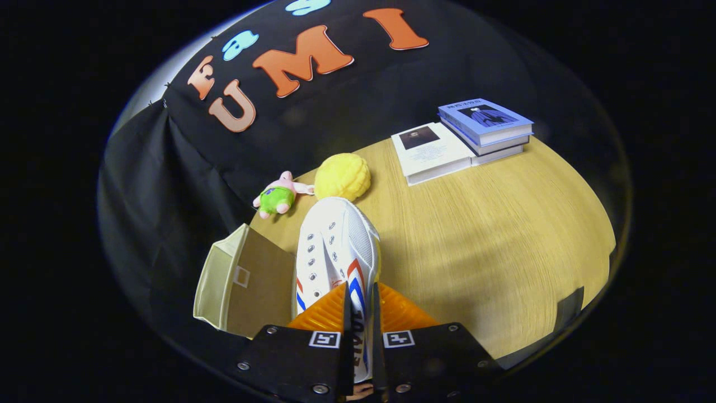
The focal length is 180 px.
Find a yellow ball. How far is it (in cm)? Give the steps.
Position in the image: (342, 181)
Edges: (315, 177), (370, 177)
Size in pixels = 370 − 315 = 55 px
Actual size ≈ 13.9 cm
Distance = focal length × actual size ÷ size in pixels = 180 × 13.9 ÷ 55 = 45.5 cm
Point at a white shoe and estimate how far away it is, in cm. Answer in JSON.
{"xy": [339, 241], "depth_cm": 15.5}
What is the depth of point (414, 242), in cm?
32.0
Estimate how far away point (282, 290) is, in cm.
32.4
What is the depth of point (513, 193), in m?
0.267
